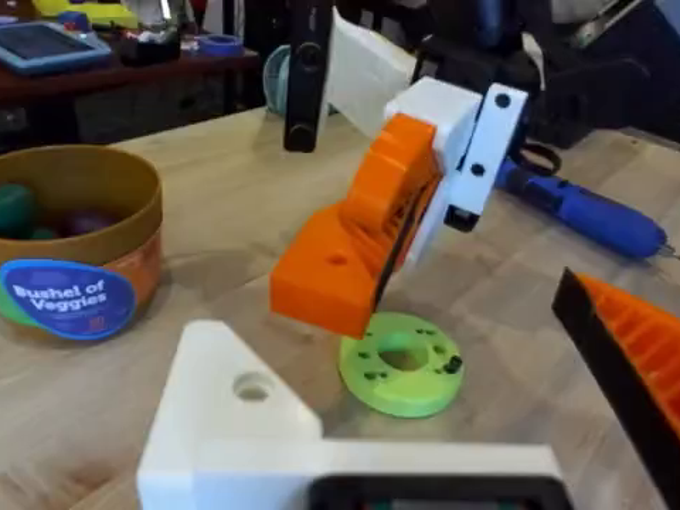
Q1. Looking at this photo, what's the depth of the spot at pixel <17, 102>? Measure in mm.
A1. 1075 millimetres

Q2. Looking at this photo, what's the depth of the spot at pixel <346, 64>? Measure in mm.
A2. 348 millimetres

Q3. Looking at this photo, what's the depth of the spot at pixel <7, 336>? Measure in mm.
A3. 362 millimetres

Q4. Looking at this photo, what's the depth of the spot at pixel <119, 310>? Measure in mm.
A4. 350 millimetres

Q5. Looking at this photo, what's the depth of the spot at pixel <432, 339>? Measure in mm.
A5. 384 millimetres

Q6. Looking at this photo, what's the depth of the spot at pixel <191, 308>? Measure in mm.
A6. 408 millimetres

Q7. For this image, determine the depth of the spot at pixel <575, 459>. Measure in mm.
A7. 337 millimetres

